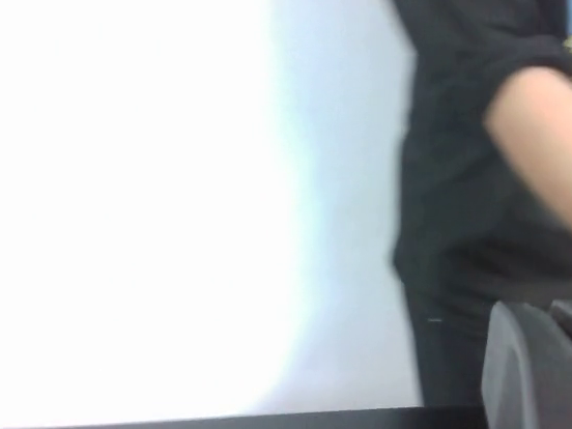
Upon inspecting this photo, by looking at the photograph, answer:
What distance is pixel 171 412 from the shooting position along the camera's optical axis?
3.067 ft

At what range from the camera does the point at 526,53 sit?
19.86 inches

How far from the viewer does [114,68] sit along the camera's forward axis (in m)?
0.872

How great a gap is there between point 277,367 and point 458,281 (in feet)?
1.250

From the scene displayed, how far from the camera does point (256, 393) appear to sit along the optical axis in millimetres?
952

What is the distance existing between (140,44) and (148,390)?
19.46 inches

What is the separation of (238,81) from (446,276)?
1.365 ft

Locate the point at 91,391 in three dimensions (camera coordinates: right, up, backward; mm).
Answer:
(-279, -254, -914)

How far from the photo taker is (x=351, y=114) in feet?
3.048

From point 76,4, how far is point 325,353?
61.1cm

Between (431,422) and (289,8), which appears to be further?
(289,8)

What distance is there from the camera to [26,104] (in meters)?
0.859

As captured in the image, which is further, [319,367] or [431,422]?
[319,367]

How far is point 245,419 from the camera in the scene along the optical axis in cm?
61.7

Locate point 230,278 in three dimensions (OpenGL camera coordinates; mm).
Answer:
(-82, -94, -926)

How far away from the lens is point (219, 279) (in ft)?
3.029

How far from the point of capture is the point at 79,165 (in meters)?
0.878

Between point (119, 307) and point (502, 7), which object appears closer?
point (502, 7)

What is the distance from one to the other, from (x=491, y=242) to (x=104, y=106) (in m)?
0.548

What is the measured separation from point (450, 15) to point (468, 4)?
0.054 feet

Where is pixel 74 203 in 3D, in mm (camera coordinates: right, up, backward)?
(-293, 15, -881)
